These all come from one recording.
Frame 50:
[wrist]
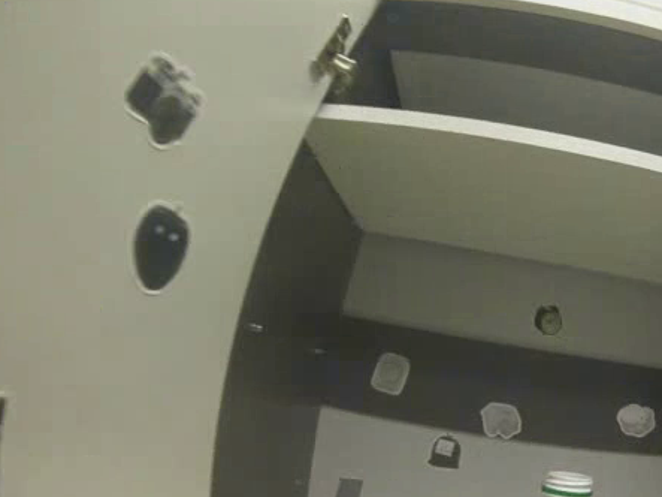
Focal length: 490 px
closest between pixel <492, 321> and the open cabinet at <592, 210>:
the open cabinet at <592, 210>
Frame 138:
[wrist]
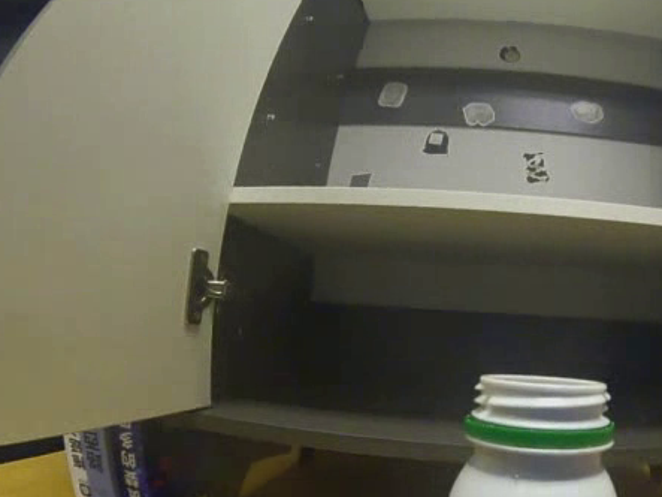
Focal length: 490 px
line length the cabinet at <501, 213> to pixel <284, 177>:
27.4 centimeters
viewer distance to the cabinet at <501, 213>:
35.7 centimeters
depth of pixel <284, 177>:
54.8 centimeters
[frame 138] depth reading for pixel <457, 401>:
49.8 centimeters
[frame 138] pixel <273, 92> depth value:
47.1 centimeters
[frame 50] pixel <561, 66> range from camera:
40.4 centimeters
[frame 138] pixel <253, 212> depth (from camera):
43.5 centimeters
